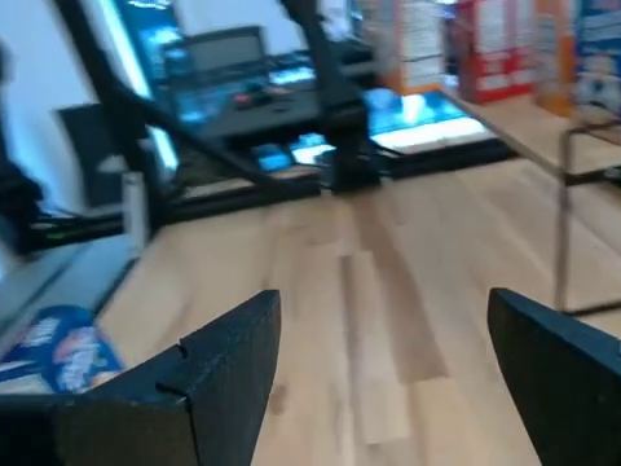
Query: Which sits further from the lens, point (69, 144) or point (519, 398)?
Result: That's point (69, 144).
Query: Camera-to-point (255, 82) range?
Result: Depth: 67.2 in.
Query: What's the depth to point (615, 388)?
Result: Point (615, 388) sits about 2.3 in away.
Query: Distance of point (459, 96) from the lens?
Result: Roughly 22.6 in from the viewpoint.
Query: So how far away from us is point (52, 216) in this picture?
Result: About 33.1 in.
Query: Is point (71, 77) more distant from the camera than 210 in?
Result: No
